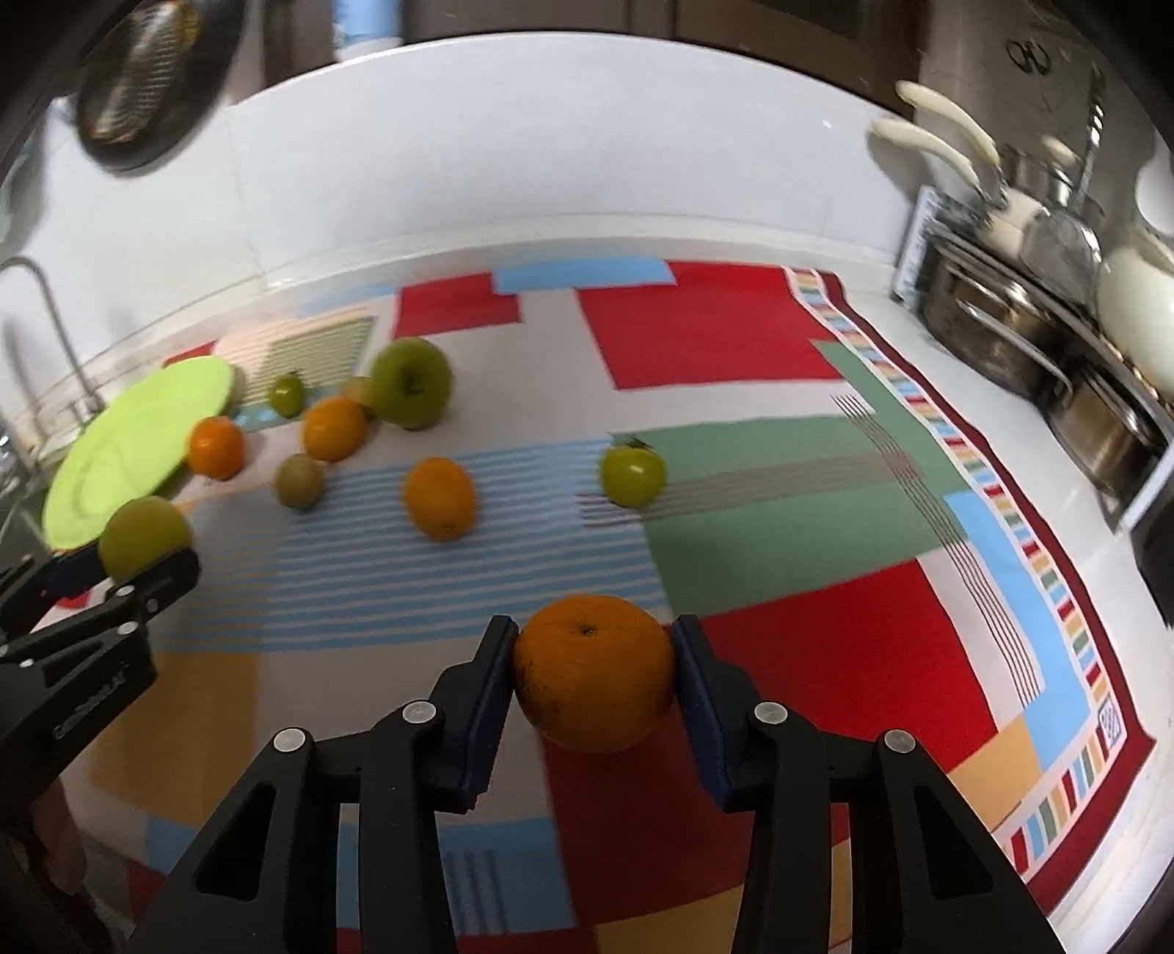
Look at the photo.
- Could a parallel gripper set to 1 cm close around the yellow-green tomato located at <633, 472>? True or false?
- False.
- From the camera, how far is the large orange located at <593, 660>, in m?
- Approximately 0.092 m.
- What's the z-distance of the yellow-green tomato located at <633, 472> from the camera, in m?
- Approximately 0.186 m.
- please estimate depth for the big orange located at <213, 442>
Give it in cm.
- Approximately 18.6 cm.
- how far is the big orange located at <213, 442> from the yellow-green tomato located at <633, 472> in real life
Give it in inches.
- Approximately 9.1 in.
